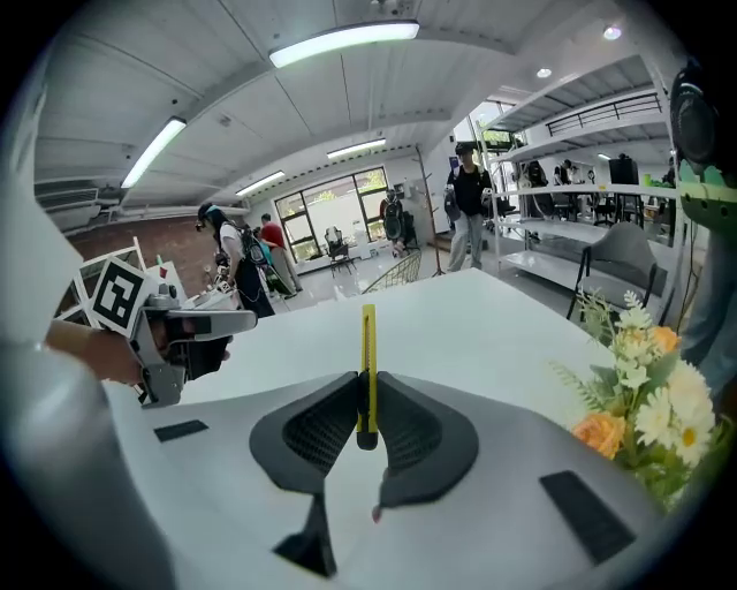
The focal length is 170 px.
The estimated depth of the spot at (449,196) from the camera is 1.44 m.
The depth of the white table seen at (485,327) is 0.26 m.
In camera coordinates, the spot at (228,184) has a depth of 2.66 m.
